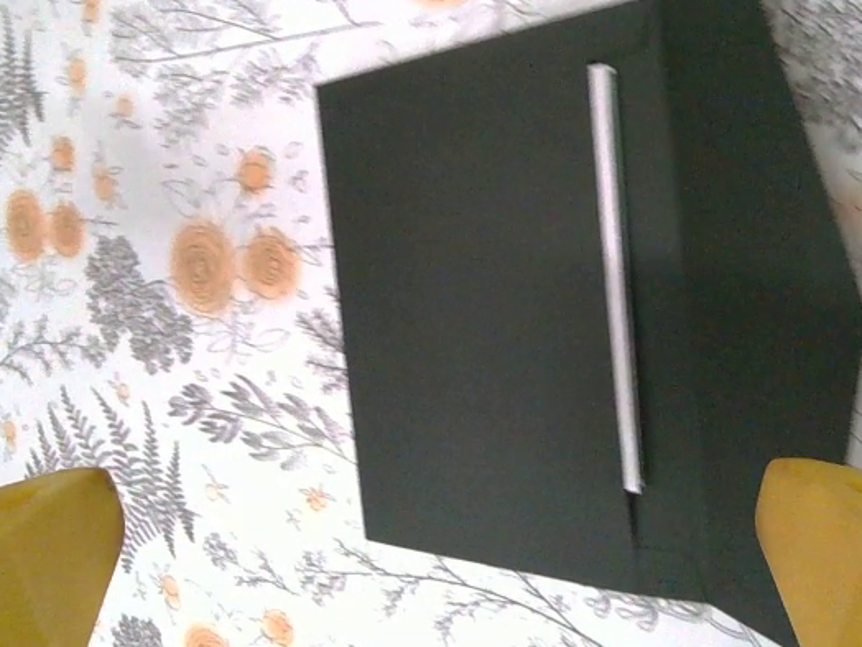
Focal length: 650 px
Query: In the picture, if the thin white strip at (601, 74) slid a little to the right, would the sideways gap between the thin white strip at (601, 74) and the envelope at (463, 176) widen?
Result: Yes.
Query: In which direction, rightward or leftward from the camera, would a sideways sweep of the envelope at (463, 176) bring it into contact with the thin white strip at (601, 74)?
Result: Rightward.
